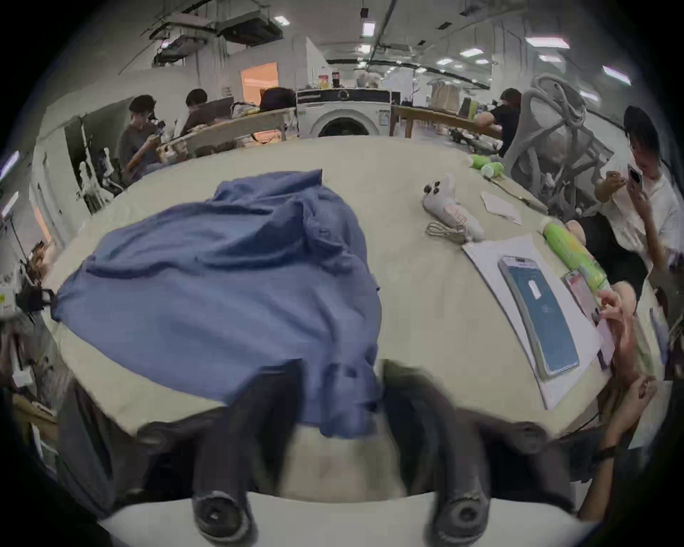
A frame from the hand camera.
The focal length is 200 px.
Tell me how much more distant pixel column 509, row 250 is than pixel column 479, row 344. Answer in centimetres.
7.6 cm
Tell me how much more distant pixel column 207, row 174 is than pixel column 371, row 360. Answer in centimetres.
39.2 cm
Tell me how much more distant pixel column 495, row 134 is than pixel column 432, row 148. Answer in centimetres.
15.2 cm
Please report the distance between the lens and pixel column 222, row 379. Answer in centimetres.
12.3 cm
